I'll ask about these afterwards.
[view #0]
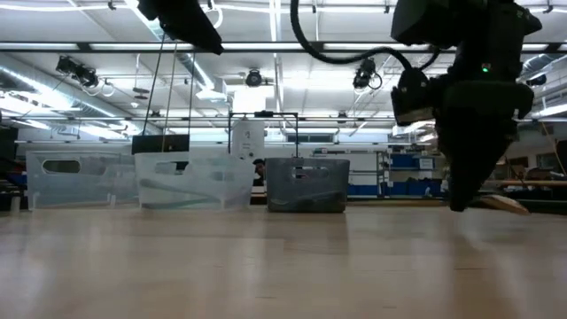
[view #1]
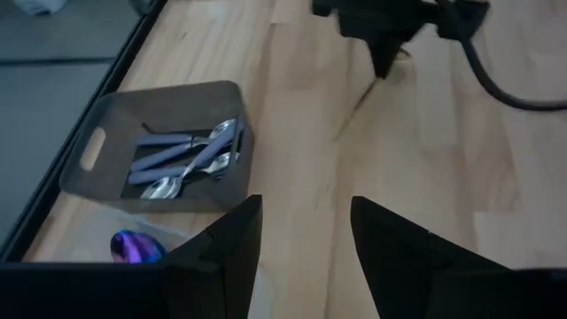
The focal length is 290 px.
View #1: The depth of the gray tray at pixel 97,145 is 37.4 cm.
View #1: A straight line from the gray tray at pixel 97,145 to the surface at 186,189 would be 13.2 cm long.
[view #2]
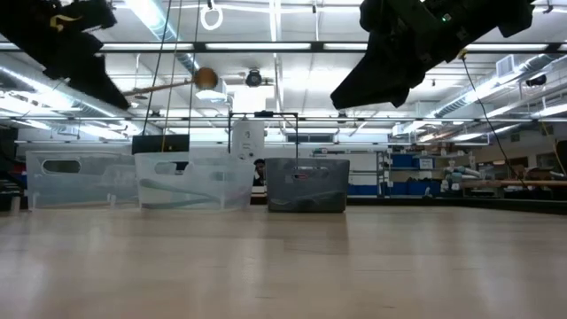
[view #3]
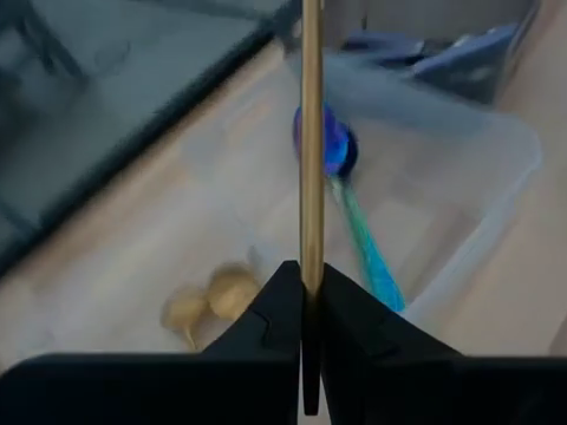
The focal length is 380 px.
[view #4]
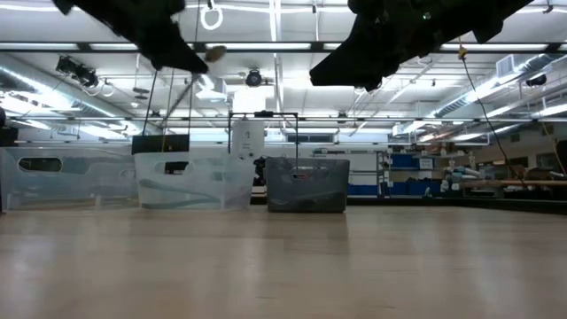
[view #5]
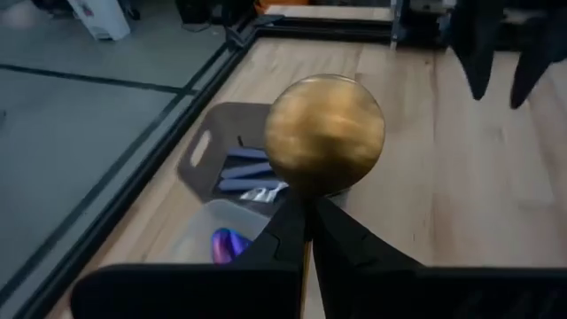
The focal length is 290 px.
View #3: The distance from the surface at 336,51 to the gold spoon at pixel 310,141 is 37.9 cm.
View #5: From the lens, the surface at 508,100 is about 46.0 cm away.
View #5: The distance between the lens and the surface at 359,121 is 9.7 cm.
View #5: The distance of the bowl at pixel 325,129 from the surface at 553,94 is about 56.3 cm.
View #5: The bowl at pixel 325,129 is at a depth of 9.6 cm.
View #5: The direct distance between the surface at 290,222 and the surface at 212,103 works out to 48.9 cm.
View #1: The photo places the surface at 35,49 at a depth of 230.9 cm.
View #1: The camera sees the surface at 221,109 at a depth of 37.0 cm.
